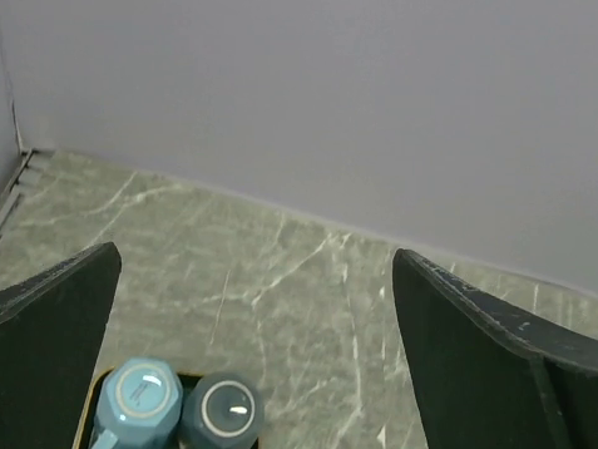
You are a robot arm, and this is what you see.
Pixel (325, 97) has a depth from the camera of 57 centimeters.
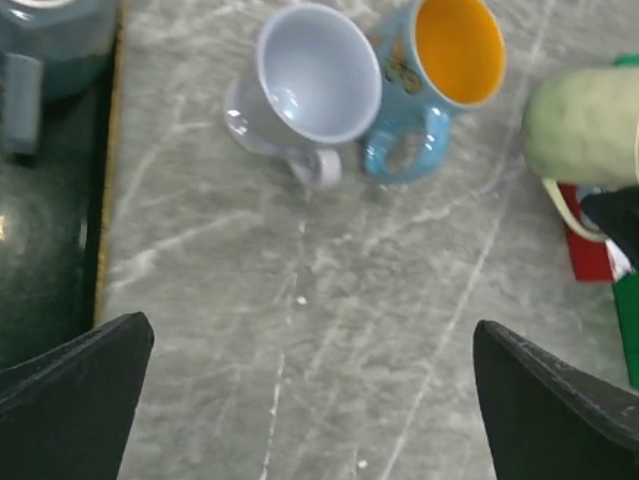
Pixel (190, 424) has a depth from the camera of 39 centimeters.
